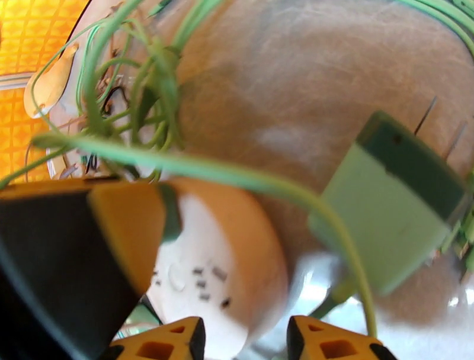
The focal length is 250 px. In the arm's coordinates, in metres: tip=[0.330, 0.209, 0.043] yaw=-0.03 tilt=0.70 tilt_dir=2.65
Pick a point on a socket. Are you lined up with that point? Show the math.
Socket: at (219, 260)
Spot straight below the gripper: (260, 308)
Offset right in the picture ≈ -0.018 m
Offset up in the picture ≈ 0.019 m
Picture right, in the arm's axes = (cos(yaw), sin(yaw)) = (cos(-0.03), sin(-0.03)) = (1.000, -0.030)
Picture up, in the arm's axes = (-sin(yaw), cos(yaw)) = (0.030, 1.000)
Move = offset right * picture right + offset up * picture up = -0.018 * (1.000, -0.030) + 0.019 * (0.030, 1.000) = (-0.017, 0.020) m
New position = tip + move = (0.330, 0.209) + (-0.017, 0.020) = (0.313, 0.229) m
Length of the move = sqrt((-0.017)^2 + 0.020^2) = 0.026 m
Lined up (within 0.02 m)? 0.026 >= 0.02, so no
